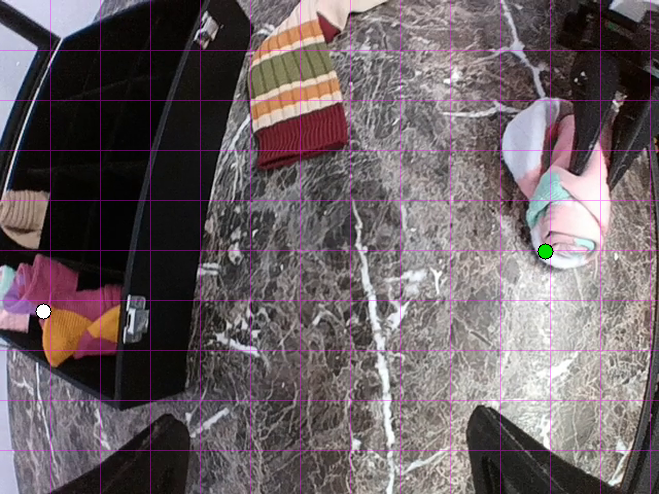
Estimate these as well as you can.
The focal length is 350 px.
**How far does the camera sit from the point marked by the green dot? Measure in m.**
About 0.197 m.

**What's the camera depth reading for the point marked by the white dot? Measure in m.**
About 0.221 m.

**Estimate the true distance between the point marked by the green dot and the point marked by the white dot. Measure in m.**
About 0.372 m.

